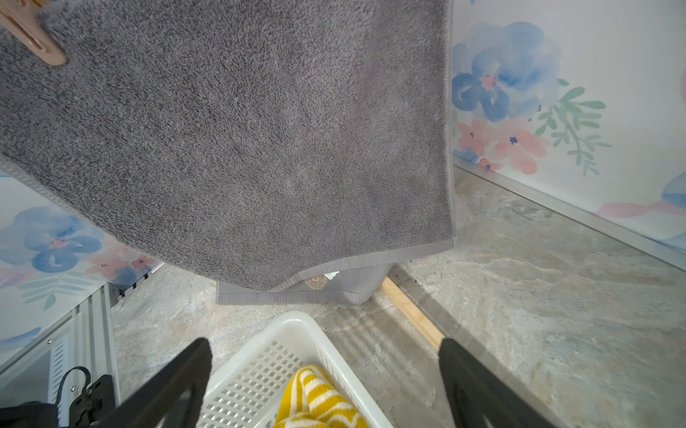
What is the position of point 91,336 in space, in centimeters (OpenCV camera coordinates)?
(-47.8, 23.2, 48.5)

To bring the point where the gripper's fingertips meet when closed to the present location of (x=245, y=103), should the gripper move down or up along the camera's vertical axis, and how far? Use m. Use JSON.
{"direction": "up", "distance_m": 0.141}

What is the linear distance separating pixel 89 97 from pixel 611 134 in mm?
555

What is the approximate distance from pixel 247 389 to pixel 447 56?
412mm

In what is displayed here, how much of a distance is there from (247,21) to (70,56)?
123mm

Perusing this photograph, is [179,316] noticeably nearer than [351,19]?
No

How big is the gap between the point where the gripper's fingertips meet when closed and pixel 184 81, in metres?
0.210

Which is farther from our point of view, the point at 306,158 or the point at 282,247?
the point at 282,247

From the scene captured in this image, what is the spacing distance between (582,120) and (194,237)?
51.7cm

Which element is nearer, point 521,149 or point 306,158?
point 306,158

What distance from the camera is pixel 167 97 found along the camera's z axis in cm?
19.4

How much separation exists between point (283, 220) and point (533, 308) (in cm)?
35.0

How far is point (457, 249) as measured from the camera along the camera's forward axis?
38.6 cm

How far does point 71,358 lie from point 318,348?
538 mm

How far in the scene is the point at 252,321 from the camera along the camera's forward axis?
0.412 meters

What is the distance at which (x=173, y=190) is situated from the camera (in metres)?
0.246

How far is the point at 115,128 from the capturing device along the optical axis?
198 mm

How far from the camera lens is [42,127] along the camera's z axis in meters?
0.182

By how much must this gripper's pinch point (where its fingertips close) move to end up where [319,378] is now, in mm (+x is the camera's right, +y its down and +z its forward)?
(-10, 134, 194)

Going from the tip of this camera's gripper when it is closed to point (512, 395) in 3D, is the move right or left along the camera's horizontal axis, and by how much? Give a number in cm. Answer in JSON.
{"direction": "right", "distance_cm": 5.3}

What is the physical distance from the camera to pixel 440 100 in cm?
24.6

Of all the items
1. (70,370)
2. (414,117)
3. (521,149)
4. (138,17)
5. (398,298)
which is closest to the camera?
(138,17)

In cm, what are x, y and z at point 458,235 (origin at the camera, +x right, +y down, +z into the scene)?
(21.6, 3.4, 39.7)

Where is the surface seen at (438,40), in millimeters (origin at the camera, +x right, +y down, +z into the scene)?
(100, -148, 217)

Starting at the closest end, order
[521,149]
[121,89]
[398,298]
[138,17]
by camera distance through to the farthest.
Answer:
[138,17] → [121,89] → [398,298] → [521,149]

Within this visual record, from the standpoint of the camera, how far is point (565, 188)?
15.23 inches

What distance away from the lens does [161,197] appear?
0.805ft
